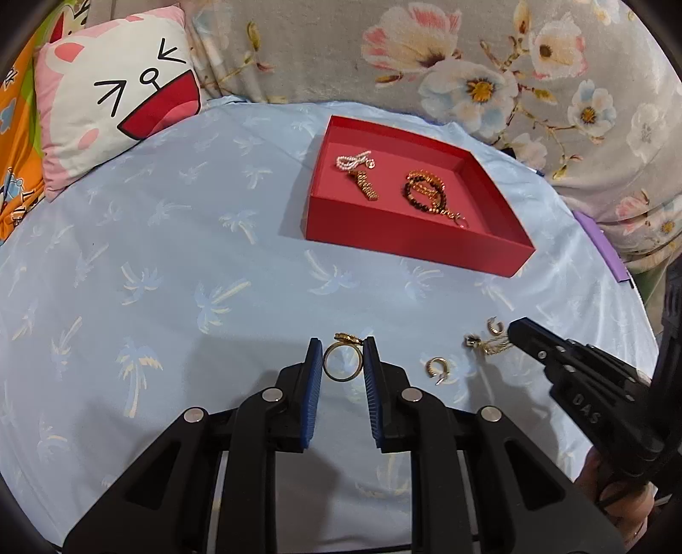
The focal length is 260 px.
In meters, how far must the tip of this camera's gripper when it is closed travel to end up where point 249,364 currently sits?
0.067

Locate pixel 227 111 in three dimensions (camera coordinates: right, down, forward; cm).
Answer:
(-20.8, -30.2, 37.7)

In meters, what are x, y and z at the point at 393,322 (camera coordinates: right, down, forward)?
(0.040, 0.035, 0.197)

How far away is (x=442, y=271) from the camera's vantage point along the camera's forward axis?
0.245 metres

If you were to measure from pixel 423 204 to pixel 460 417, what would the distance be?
28.9 centimetres

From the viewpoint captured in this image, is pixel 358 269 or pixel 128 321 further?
pixel 358 269

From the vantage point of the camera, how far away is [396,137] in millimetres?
369

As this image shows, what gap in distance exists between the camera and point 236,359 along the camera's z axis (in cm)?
15.5

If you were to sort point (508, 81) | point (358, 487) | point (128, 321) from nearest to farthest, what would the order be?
point (358, 487) < point (128, 321) < point (508, 81)

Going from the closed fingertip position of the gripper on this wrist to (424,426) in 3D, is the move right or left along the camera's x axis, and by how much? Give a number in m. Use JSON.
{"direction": "right", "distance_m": 0.023}

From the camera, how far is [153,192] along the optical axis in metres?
0.243

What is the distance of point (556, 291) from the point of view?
26.8cm

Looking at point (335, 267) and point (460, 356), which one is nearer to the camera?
point (460, 356)

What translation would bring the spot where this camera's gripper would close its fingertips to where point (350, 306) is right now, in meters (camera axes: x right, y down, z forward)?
(0.007, -0.012, 0.069)

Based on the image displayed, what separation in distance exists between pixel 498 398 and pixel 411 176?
297 millimetres

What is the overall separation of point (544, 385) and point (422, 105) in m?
0.554

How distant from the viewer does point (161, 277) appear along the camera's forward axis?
7.02 inches

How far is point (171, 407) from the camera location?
0.405ft

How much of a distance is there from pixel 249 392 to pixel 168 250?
0.477 feet

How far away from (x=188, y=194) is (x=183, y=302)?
0.477ft

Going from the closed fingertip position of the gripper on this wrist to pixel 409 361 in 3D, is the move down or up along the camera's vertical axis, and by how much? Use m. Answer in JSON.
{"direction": "down", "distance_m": 0.026}

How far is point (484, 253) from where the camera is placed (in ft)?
0.772

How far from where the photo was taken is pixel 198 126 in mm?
344

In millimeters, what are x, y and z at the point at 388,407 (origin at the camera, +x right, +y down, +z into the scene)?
(15, 40, 73)

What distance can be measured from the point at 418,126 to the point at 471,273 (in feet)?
1.171

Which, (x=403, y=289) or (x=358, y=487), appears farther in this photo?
(x=403, y=289)

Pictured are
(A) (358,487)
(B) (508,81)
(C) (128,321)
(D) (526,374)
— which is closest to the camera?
(A) (358,487)
